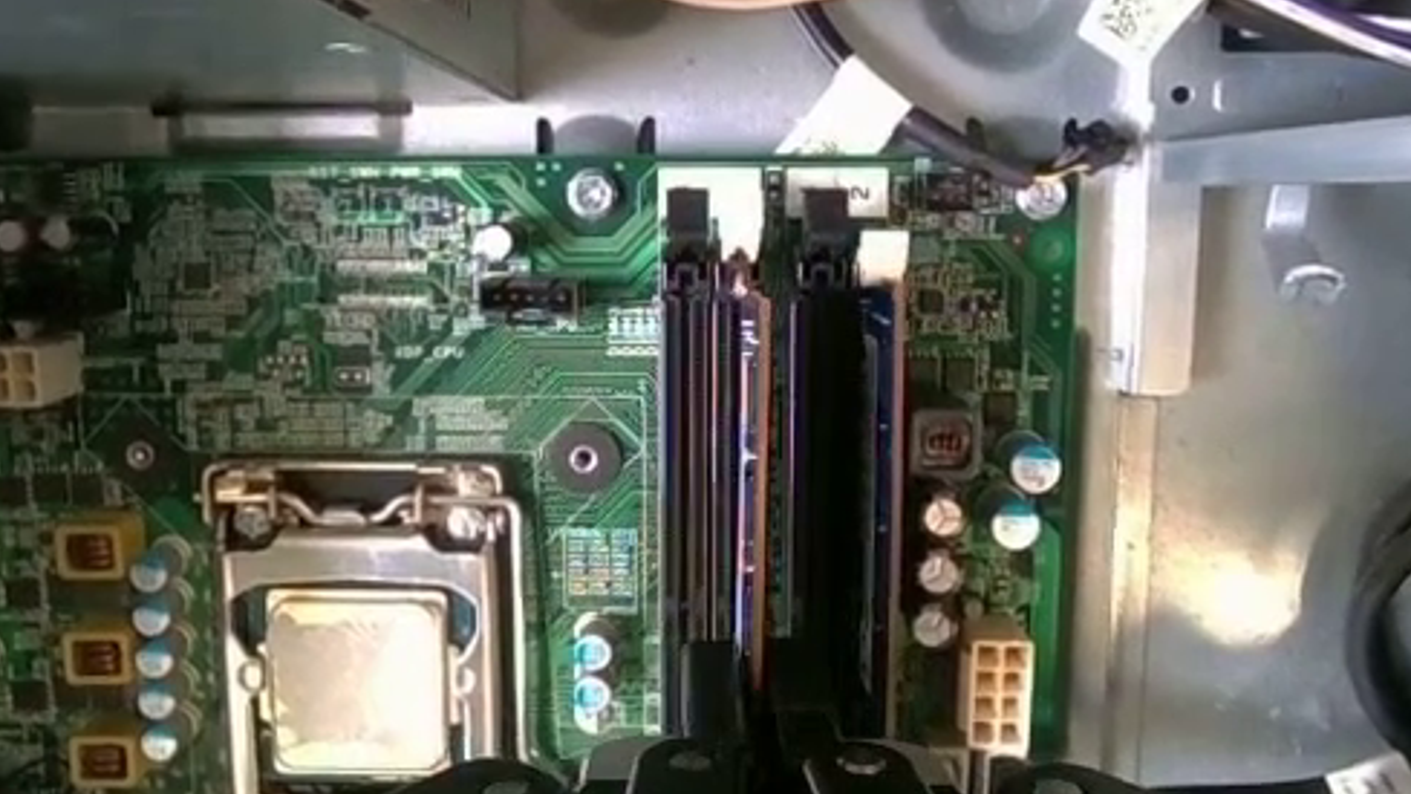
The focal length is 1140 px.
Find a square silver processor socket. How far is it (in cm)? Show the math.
Pixel: (356, 659)
Edge pixels: (266, 684), (451, 684)
Apparent size = 451 - 266 = 185 px
Actual size ≈ 3.1 cm
Distance = focal length * actual size / apparent size = 1140 * 3.1 / 185 = 19.1 cm
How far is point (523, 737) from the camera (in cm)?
19.3
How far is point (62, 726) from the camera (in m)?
0.198
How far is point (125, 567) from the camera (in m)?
0.187
